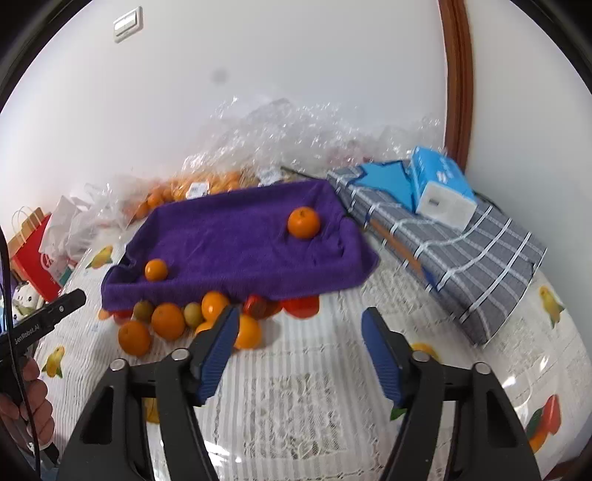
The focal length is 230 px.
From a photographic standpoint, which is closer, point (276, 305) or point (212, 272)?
point (276, 305)

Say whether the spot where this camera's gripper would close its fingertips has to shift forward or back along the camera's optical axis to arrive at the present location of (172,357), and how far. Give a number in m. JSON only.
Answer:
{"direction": "back", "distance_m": 0.060}

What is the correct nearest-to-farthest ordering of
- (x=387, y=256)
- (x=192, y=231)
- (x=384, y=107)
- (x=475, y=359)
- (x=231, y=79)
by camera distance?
(x=475, y=359)
(x=387, y=256)
(x=192, y=231)
(x=231, y=79)
(x=384, y=107)

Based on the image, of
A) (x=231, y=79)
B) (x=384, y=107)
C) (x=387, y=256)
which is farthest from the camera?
(x=384, y=107)

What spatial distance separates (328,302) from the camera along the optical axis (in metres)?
0.23

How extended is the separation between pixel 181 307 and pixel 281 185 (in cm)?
24.8

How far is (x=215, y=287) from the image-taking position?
0.22 m

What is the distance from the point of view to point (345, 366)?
6.96 inches

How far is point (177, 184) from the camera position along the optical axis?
0.45 meters

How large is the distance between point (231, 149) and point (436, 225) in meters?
0.42

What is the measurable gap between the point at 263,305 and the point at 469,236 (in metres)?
0.30

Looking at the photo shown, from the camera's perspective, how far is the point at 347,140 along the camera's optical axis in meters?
0.44

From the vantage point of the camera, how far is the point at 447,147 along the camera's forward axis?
0.48 meters

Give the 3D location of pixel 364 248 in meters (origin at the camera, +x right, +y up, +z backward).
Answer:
(0.074, 0.003, -0.258)

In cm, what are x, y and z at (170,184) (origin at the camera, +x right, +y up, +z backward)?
(-30.8, 15.9, -46.0)

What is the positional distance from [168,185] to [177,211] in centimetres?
15.6

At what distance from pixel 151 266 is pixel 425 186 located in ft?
1.23

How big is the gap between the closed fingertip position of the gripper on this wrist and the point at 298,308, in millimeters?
103

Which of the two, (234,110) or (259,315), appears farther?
(234,110)

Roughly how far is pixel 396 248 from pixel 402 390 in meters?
0.22

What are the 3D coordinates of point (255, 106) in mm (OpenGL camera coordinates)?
(-101, 321, -424)

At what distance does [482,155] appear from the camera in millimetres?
403

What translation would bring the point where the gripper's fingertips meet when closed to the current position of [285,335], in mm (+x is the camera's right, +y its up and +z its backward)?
(-16, -44, -79)

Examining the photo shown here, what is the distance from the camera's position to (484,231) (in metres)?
0.26

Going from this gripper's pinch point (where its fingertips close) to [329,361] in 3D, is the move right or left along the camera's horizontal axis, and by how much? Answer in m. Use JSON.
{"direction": "right", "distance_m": 0.024}

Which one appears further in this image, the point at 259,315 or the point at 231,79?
the point at 231,79

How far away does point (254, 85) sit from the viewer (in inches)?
15.53
